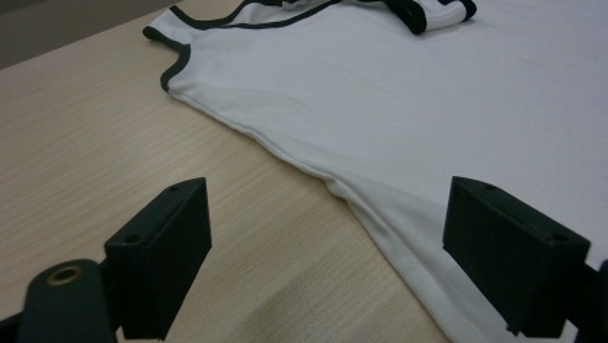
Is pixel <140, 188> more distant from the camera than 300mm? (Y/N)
N
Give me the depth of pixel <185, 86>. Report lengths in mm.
246mm
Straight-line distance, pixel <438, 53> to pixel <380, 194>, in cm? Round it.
14cm
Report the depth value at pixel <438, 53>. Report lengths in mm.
222mm
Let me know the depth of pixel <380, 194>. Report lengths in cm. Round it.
15cm
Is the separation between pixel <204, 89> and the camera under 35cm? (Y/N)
Y
